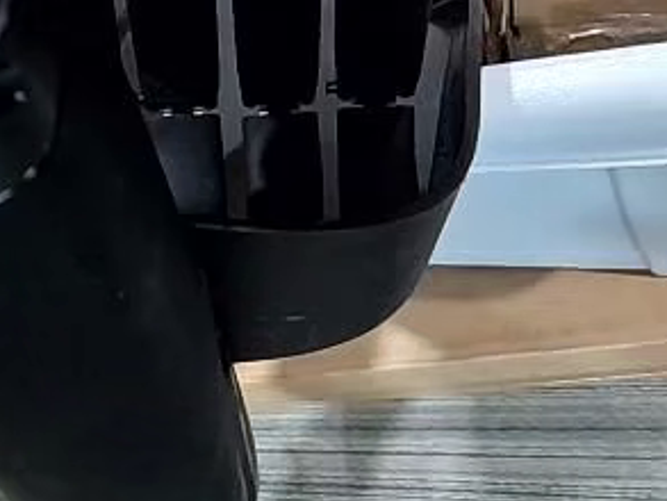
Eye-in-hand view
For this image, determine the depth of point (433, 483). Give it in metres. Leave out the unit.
0.651
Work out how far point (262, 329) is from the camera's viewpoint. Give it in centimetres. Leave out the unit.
9.9
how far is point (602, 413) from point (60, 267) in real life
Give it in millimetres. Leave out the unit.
629
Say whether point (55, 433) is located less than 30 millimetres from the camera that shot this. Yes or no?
no
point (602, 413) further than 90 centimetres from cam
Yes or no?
no
